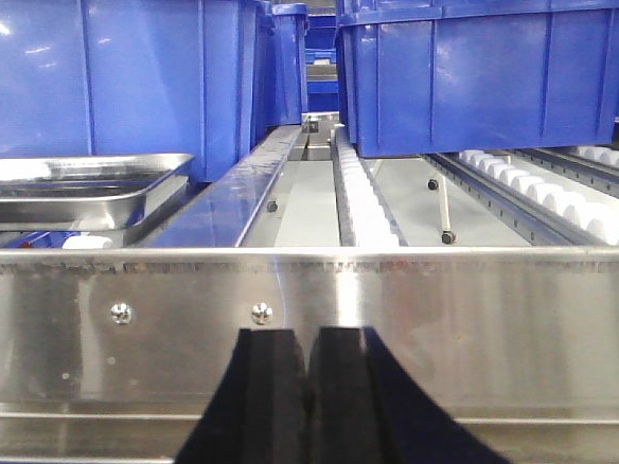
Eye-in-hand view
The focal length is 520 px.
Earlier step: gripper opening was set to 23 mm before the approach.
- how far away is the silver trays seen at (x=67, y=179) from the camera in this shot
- The distance between the lens and the silver trays seen at (x=67, y=179) is 0.420 m.
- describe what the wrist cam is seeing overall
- A stainless steel panel runs across the front, with rails and rows of small rollers leading away behind it. Large plastic bins sit towards the back and a shiny metal tray is on the left. Dark gripper fingers stick up from the bottom edge.
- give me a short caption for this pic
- Plastic bins on a metal roller rack
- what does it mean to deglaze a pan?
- Loosening the browned bits with liquid
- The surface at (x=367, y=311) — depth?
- In camera coordinates, the surface at (x=367, y=311) has a depth of 0.208 m.
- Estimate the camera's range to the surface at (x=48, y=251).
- From the lens, the surface at (x=48, y=251) is about 0.209 m away.
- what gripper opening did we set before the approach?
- 23 mm
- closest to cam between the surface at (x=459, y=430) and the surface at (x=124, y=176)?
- Between the surface at (x=124, y=176) and the surface at (x=459, y=430), the nearer to the camera turns out to be the surface at (x=459, y=430).
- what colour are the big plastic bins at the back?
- The big plastic bins are blue.
